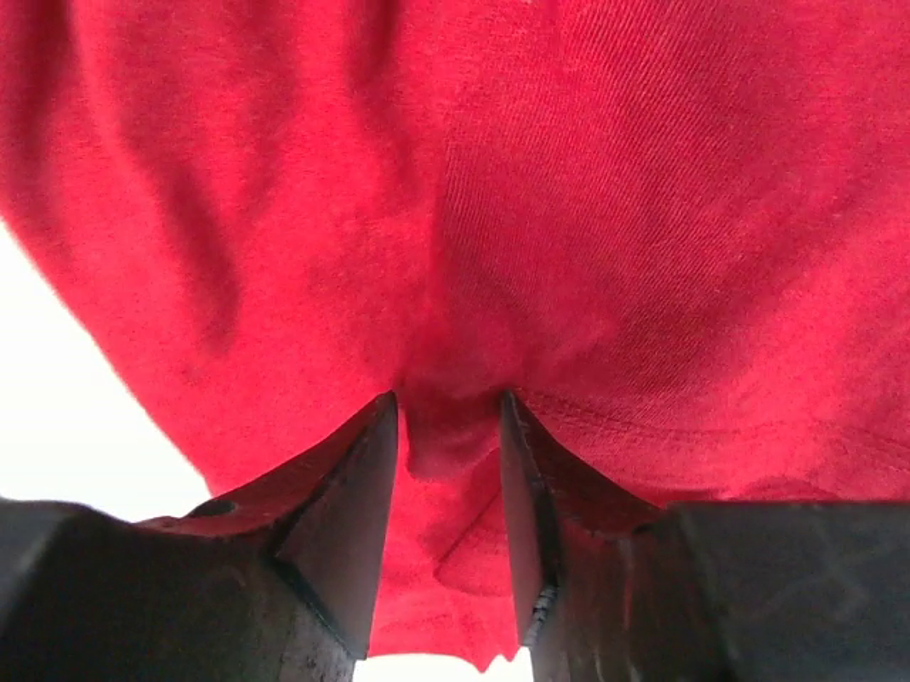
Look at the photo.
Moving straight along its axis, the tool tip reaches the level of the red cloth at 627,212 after 0.7 centimeters.
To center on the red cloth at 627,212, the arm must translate right.
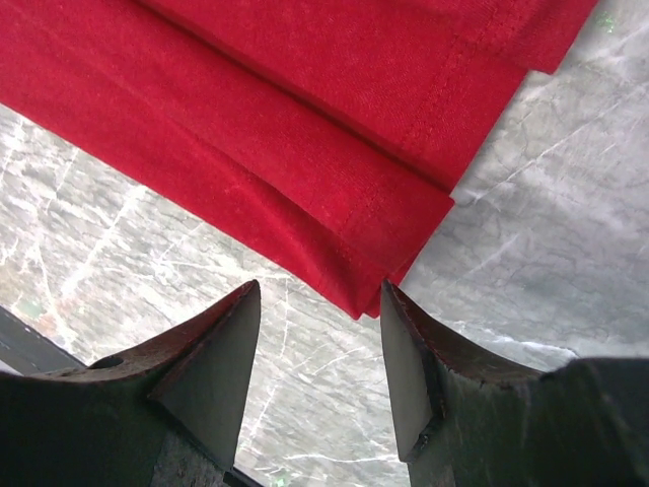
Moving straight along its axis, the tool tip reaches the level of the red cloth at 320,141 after 4.5 centimeters.
